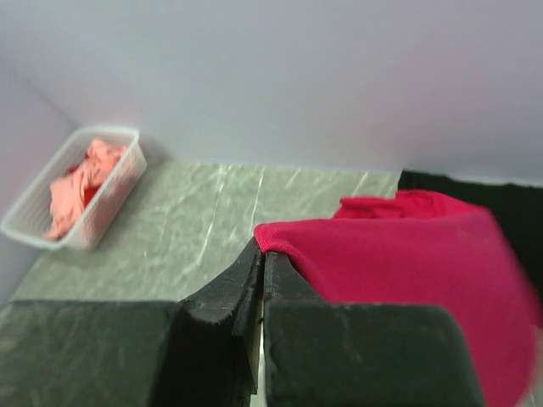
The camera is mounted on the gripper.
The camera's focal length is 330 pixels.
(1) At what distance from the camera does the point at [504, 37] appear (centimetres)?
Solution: Depth: 41.1 centimetres.
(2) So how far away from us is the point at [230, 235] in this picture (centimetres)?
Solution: It's 72.1 centimetres away.
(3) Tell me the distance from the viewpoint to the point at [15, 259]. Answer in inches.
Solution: Somewhere near 33.5 inches.
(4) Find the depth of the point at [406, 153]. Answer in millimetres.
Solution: That's 631 millimetres.
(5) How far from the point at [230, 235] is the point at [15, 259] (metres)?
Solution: Approximately 0.595 metres.
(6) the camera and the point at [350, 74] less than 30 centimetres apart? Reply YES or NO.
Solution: NO
